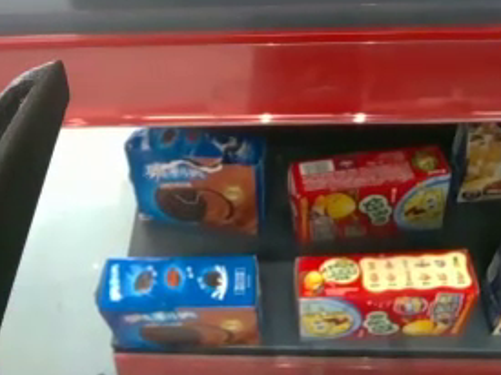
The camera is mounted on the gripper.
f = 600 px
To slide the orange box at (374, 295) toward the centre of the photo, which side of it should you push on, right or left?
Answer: Right
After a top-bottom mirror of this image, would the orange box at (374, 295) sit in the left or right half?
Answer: Right
